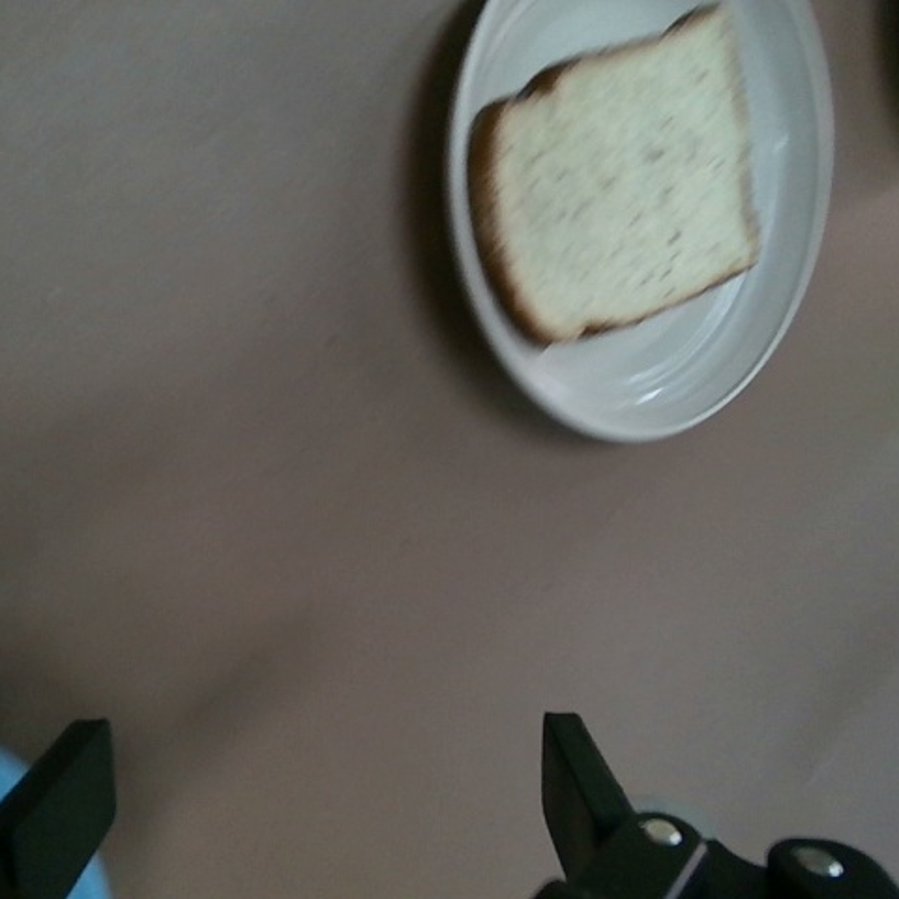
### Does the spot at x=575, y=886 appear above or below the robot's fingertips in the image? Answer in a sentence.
The spot at x=575, y=886 appears below the robot's fingertips in the image.

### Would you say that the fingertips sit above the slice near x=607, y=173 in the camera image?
No.

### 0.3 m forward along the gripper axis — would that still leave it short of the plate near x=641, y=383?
No

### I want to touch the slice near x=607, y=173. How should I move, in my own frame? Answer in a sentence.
The move that takes the tool tip to the slice near x=607, y=173, in its own frame, is 0.097 m to the right, 0.160 m up and 0.124 m forward.

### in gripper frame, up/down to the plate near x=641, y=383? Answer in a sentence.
Looking through the wrist camera, the vertical separation between the gripper's forward line and the plate near x=641, y=383 is 0.081 m up.

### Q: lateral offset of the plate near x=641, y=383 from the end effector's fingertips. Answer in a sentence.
Relative to the jaws, the side-to-side position of the plate near x=641, y=383 is 0.122 m to the right.

